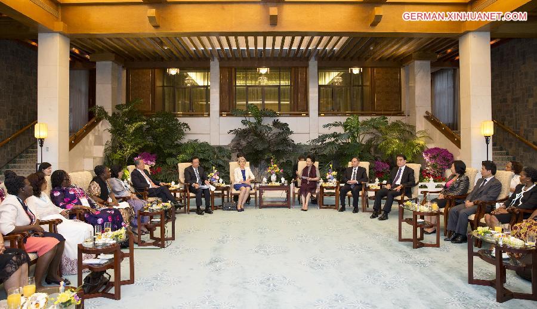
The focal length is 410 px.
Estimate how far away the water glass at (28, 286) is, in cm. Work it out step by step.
Endpoints: (28, 276), (28, 296)
True span: about 12.1 cm
Span in pixels = 296 - 276 = 20 px
Depth = focal length * true span / span in pixels = 410 * 12.1 / 20 = 248.1 cm
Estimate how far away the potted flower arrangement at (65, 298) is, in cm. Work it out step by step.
Endpoints: (54, 302), (81, 302)
True span: about 16.7 cm
Span in pixels = 81 - 54 = 27 px
Depth = focal length * true span / span in pixels = 410 * 16.7 / 27 = 253.6 cm
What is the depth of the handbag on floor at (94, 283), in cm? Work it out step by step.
Endpoints: (83, 281), (109, 281)
True span: about 26.6 cm
Span in pixels = 109 - 83 = 26 px
Depth = focal length * true span / span in pixels = 410 * 26.6 / 26 = 419.5 cm
